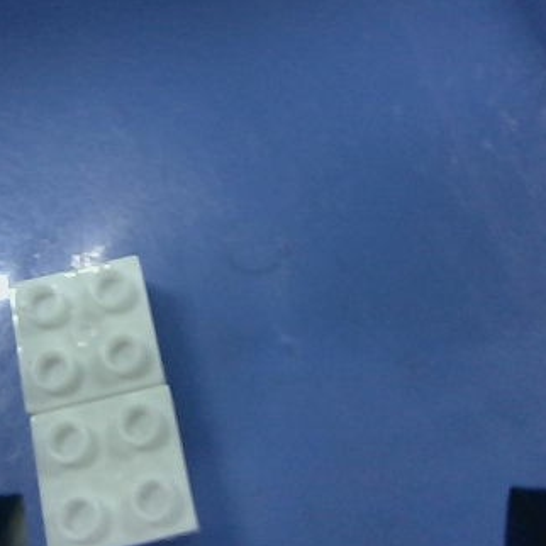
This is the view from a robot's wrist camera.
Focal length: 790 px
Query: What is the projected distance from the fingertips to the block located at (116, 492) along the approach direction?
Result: 1.3 cm
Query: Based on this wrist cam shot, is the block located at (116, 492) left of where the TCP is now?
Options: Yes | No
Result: Yes
